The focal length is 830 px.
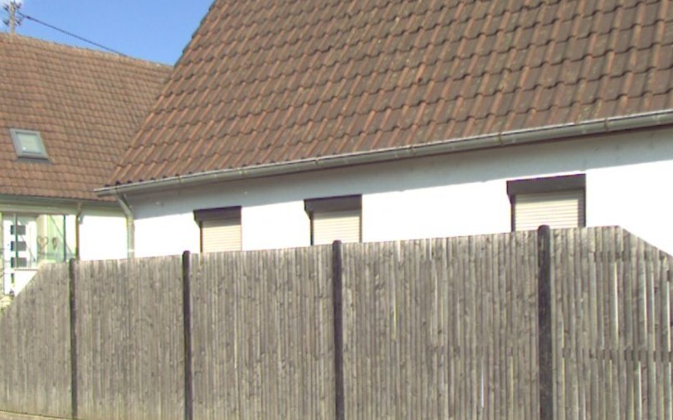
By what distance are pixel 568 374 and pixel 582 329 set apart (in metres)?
0.34

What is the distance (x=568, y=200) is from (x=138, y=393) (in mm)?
4788

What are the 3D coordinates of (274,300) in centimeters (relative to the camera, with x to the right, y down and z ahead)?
(-58, 82, 763)

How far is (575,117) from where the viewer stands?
7859 mm

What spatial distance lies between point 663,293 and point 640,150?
7.48ft

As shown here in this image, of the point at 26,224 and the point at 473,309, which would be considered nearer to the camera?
the point at 473,309

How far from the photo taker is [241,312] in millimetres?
7875

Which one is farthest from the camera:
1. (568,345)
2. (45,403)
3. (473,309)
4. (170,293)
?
(45,403)

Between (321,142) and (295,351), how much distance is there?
2857 mm

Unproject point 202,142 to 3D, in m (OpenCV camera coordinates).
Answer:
(-1.74, -0.85, 10.72)

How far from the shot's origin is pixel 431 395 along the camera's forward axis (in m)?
6.62

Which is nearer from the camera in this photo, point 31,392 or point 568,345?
point 568,345

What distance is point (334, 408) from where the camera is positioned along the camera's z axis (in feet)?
23.6

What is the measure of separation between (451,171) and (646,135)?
1912 mm

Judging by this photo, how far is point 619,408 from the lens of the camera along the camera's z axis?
584 cm

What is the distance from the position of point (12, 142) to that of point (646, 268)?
21.6 metres

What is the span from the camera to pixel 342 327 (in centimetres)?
718

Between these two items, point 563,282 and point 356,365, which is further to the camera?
point 356,365

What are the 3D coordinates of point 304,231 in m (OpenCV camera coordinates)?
(-0.37, 0.25, 9.44)

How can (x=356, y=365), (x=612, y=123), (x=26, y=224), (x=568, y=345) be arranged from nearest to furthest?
(x=568, y=345) → (x=356, y=365) → (x=612, y=123) → (x=26, y=224)

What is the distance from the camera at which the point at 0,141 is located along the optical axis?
77.7 ft

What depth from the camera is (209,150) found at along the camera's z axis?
34.2ft

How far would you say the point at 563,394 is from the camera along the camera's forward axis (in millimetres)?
6034
